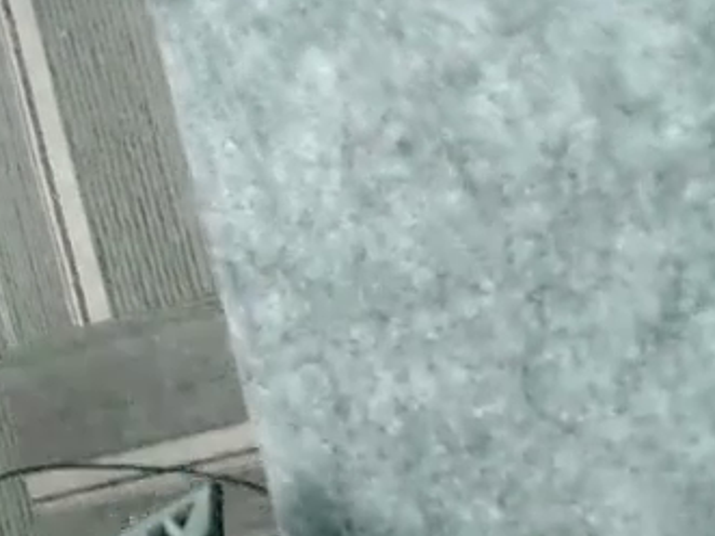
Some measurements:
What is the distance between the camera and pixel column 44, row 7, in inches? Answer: 34.3 in
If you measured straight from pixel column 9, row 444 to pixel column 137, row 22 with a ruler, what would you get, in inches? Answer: 15.9 in
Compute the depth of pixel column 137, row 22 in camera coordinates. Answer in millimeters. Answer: 861 mm
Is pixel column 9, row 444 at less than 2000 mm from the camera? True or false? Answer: True
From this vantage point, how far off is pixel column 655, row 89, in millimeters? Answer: 129 mm
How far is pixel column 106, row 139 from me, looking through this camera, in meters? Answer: 0.872 m
